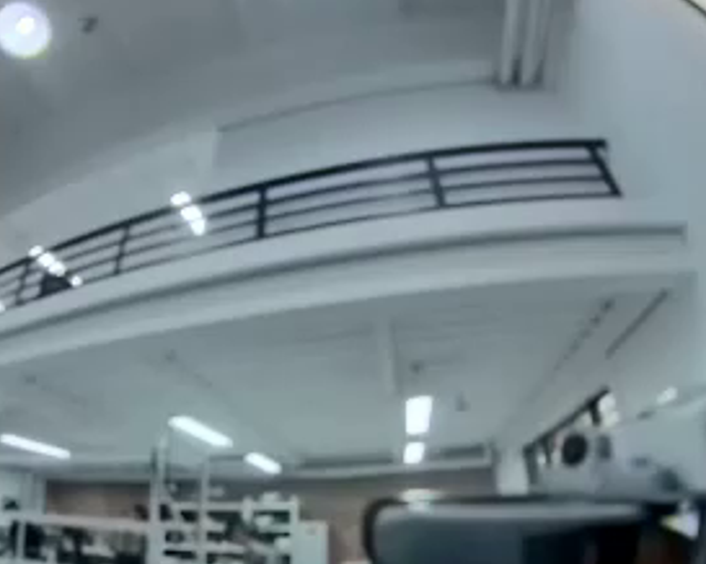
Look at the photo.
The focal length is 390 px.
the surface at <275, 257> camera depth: 232.6 cm
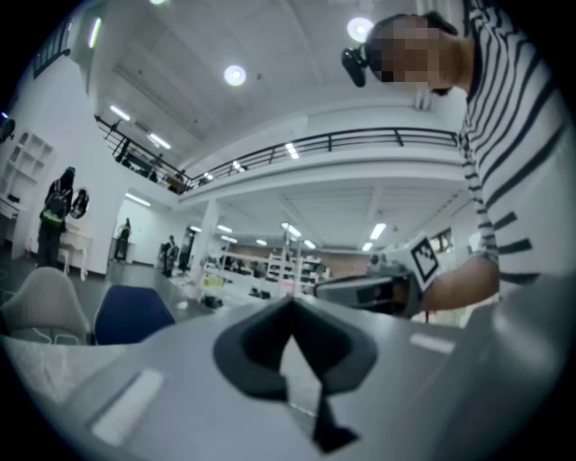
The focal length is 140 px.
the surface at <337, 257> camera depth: 679.6 cm
